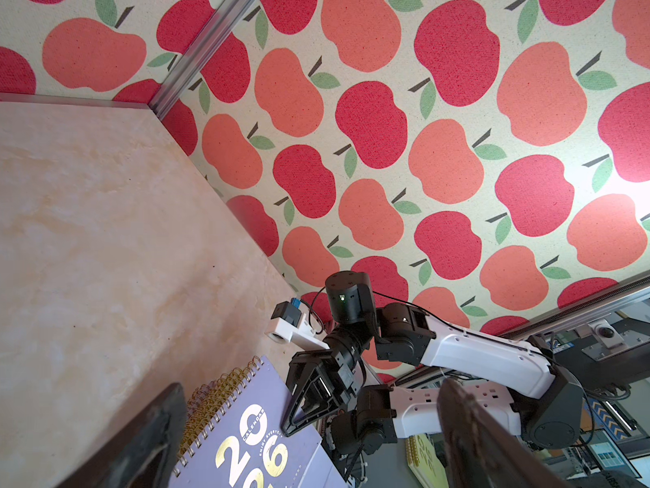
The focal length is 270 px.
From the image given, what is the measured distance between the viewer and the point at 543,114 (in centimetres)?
58.6

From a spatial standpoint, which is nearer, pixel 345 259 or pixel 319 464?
pixel 319 464

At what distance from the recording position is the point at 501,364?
0.410m

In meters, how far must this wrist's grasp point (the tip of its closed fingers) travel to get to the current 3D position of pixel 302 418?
0.293

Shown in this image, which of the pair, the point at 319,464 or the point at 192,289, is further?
the point at 192,289

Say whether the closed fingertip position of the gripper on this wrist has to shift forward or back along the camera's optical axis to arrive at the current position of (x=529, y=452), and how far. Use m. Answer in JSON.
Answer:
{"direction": "back", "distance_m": 0.028}

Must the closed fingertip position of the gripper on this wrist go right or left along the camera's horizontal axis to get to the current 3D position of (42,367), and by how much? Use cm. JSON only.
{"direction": "left", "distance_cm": 27.6}

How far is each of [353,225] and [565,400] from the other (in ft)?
1.580

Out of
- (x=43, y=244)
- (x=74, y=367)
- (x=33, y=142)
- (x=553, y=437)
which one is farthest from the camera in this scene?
(x=553, y=437)

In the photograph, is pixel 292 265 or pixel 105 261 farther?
pixel 292 265

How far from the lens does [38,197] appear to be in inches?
12.73

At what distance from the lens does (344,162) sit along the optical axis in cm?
67.0

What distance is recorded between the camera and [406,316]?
16.04 inches

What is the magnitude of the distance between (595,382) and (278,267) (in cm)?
75.9

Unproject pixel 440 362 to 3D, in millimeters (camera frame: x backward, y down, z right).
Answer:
(-403, 157, 163)

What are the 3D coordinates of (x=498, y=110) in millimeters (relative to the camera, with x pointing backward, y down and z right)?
(-593, -263, 361)

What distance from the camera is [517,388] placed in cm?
42.0

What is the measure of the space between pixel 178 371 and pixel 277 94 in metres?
0.572

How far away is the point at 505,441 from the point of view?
2.77 inches

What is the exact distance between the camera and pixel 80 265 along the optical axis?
327 millimetres

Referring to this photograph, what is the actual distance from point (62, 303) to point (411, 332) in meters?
0.435

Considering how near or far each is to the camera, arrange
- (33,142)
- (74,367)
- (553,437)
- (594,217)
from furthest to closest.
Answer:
(594,217), (553,437), (33,142), (74,367)

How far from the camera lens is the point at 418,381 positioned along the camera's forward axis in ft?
2.832

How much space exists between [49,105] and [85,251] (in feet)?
0.822

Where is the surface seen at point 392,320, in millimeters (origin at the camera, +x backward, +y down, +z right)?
(-404, 103, 96)

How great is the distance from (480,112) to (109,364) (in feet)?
2.496

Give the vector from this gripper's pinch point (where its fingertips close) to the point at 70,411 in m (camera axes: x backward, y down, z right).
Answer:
(-0.161, 0.108, -0.248)
